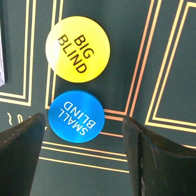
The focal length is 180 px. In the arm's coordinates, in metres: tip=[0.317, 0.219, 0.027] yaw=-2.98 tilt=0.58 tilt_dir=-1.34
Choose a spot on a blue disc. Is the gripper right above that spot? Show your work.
Blue disc: at (76, 116)
Where the gripper would land: (83, 116)
Gap right in the picture ~ -0.006 m
Gap up in the picture ~ -0.001 m
Picture right, in the arm's axes = (cos(yaw), sin(yaw)) = (cos(-2.98), sin(-2.98)) = (-0.987, -0.161)
Picture up, in the arm's axes = (-sin(yaw), cos(yaw)) = (0.161, -0.987)
Move = gap right * picture right + gap up * picture up = -0.006 * (-0.987, -0.161) + (-0.001) * (0.161, -0.987) = (0.006, 0.002) m
Target = tip + move = (0.317, 0.219) + (0.006, 0.002) = (0.323, 0.221) m
Distance to move = sqrt(0.006**2 + 0.002**2) = 0.006 m
Lined up (within 0.02 m)? 0.006 < 0.02, so yes
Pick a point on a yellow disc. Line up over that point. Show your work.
Yellow disc: at (77, 49)
Where the gripper would land: (83, 116)
Gap right in the picture ~ -0.003 m
Gap up in the picture ~ 0.056 m
Picture right, in the arm's axes = (cos(yaw), sin(yaw)) = (cos(-2.98), sin(-2.98)) = (-0.987, -0.161)
Picture up, in the arm's axes = (-sin(yaw), cos(yaw)) = (0.161, -0.987)
Move = gap right * picture right + gap up * picture up = -0.003 * (-0.987, -0.161) + 0.056 * (0.161, -0.987) = (0.012, -0.055) m
Target = tip + move = (0.317, 0.219) + (0.012, -0.055) = (0.329, 0.164) m
Distance to move = sqrt(0.012**2 + (-0.055)**2) = 0.056 m
Lined up before the move (within 0.02 m)? 0.056 >= 0.02, so no
